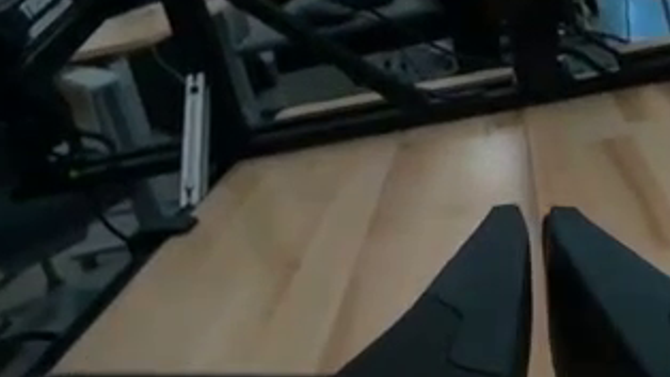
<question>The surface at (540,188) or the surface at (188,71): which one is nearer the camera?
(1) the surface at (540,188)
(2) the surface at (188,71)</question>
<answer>(1)</answer>
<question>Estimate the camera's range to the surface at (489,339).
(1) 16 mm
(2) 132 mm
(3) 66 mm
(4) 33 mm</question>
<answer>(3)</answer>
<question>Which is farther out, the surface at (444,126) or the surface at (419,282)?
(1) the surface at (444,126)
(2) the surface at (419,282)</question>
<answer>(1)</answer>
